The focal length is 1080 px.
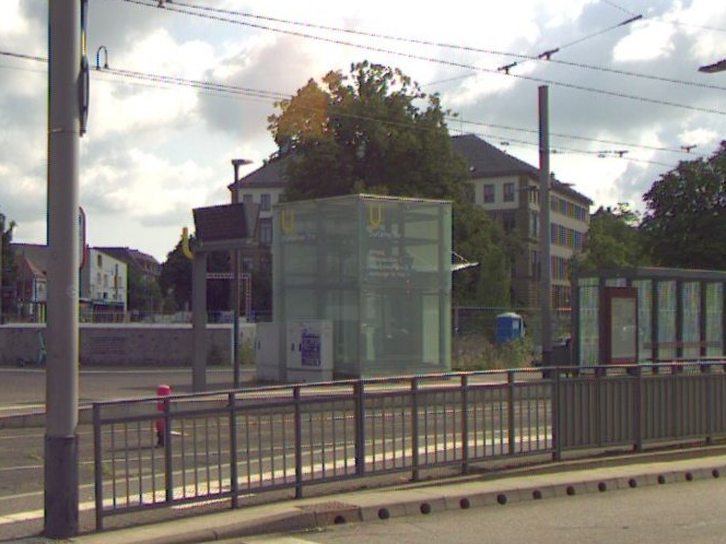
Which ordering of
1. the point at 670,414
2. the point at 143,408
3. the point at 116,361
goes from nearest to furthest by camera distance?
the point at 670,414, the point at 143,408, the point at 116,361

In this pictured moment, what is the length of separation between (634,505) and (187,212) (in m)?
4.66

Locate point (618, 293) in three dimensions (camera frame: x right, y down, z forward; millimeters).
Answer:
(6780, 591, 31935)

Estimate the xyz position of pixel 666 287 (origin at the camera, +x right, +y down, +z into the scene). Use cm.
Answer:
(843, 47, 3373)

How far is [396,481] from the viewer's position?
33.3ft

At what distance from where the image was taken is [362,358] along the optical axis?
1028 inches

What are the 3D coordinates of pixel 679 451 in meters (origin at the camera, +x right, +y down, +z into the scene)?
(3.51, 1.99, 13.40)

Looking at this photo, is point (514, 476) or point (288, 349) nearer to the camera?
point (514, 476)

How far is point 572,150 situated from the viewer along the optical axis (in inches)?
1184

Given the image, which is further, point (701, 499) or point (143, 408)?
point (143, 408)

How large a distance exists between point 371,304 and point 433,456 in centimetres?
1534

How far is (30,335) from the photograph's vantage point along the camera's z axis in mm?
35798

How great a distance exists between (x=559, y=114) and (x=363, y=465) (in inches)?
810

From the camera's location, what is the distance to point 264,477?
10.3 m

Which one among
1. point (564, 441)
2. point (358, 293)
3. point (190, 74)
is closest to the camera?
point (190, 74)

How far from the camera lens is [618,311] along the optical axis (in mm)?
32010

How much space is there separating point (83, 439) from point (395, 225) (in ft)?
42.1

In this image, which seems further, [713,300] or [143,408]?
[713,300]

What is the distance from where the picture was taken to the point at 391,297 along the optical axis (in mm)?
26062

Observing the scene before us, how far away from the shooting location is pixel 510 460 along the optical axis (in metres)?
11.6

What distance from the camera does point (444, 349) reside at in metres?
27.5

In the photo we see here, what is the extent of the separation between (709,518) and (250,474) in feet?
12.8

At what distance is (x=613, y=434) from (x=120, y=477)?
5588 millimetres
